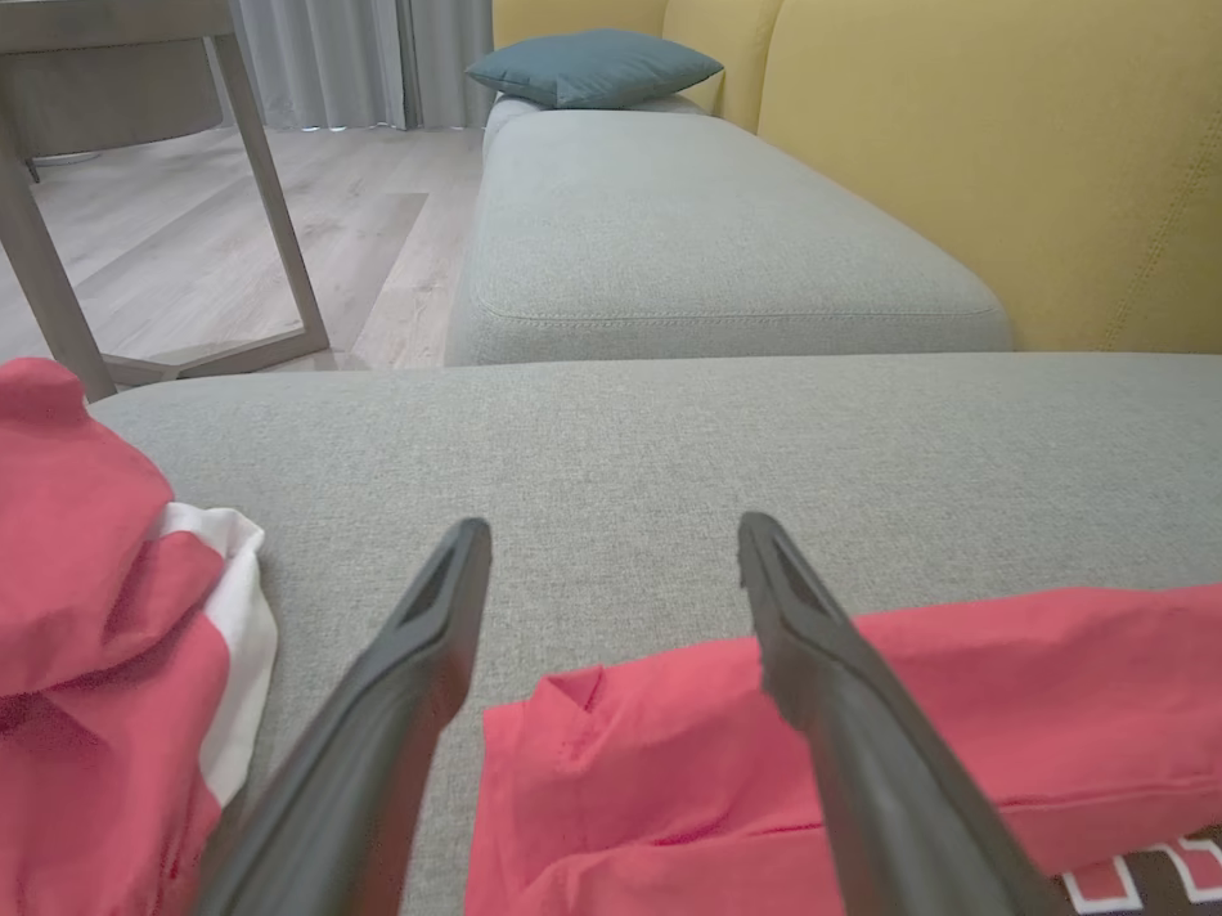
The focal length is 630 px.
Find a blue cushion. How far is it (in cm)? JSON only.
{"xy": [588, 68], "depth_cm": 142.9}
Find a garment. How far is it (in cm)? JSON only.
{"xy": [1010, 710], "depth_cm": 17.4}
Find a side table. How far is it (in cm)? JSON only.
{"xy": [21, 91], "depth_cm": 64.6}
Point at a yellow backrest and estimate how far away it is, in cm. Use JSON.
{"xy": [1077, 158], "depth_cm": 57.5}
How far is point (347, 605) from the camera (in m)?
0.228
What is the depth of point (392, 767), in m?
0.066
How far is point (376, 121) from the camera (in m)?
3.207
